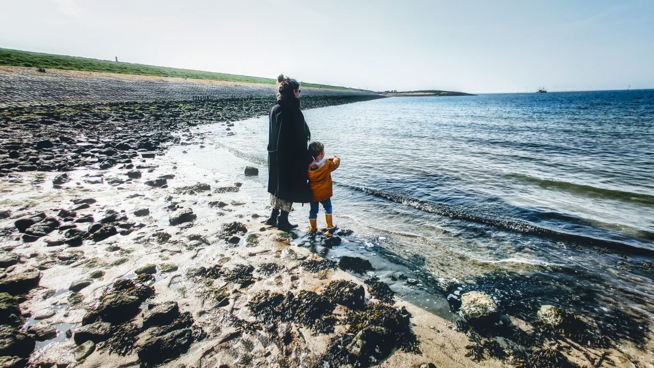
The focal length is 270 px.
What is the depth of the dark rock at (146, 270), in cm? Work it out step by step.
Edges: (134, 271), (156, 270)
Actual size ~ 34.6 cm
Size in the image = sqrt((156 - 134)**2 + (271 - 270)**2) = 22 px
Depth = focal length * actual size / size in the image = 270 * 34.6 / 22 = 424.6 cm
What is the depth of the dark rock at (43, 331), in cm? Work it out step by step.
Edges: (27, 333), (54, 327)
Actual size ~ 31.0 cm
Size in the image = sqrt((54 - 27)**2 + (333 - 327)**2) = 28 px
Depth = focal length * actual size / size in the image = 270 * 31.0 / 28 = 298.9 cm
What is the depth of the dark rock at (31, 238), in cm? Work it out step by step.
Edges: (21, 236), (37, 239)
Actual size ~ 29.8 cm
Size in the image = sqrt((37 - 21)**2 + (239 - 236)**2) = 16 px
Depth = focal length * actual size / size in the image = 270 * 29.8 / 16 = 502.9 cm
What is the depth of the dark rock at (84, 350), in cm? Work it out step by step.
Edges: (74, 357), (94, 342)
Actual size ~ 26.3 cm
Size in the image = sqrt((94 - 74)**2 + (357 - 342)**2) = 25 px
Depth = focal length * actual size / size in the image = 270 * 26.3 / 25 = 284.0 cm
